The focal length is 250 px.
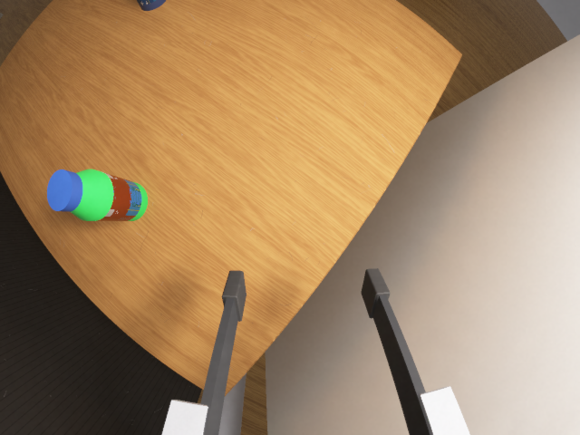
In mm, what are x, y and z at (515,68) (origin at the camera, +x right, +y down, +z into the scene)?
(1638, -1085, 1078)

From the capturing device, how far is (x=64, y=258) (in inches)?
9.05

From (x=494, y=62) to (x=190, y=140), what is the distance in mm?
1900

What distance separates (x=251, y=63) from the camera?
258 mm

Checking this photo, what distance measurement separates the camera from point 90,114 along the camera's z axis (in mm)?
236

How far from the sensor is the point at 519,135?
0.191 meters

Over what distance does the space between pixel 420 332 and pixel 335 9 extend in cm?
40.9

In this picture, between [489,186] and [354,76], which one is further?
[354,76]

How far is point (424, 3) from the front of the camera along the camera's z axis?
39.49 inches

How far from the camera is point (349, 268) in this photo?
1.384 feet

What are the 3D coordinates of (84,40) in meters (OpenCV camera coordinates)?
(-0.323, -0.279, 0.232)

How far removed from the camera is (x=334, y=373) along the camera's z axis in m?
0.245

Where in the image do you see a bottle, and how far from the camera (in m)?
(96, 196), 0.154 m

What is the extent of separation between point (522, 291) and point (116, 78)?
46.6 cm

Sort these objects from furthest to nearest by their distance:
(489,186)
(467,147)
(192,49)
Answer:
(467,147) > (192,49) > (489,186)

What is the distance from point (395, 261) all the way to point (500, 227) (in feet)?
0.500

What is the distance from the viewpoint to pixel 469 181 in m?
0.249
